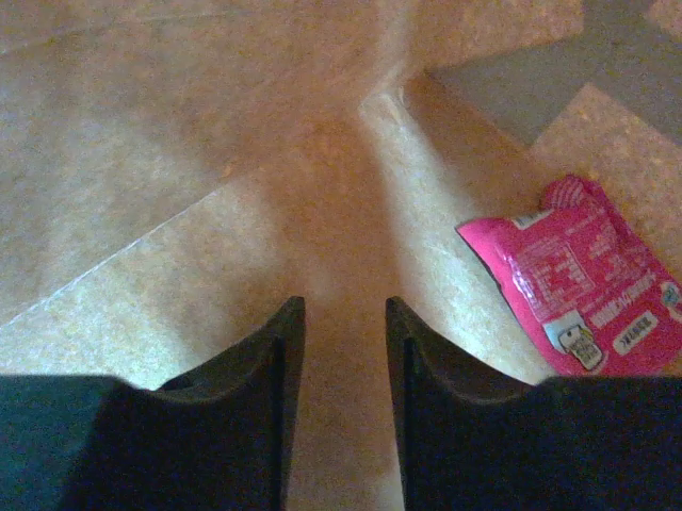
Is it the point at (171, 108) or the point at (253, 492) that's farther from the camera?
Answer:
the point at (171, 108)
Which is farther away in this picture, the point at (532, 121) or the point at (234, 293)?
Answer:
the point at (532, 121)
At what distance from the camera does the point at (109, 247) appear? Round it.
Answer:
15 cm
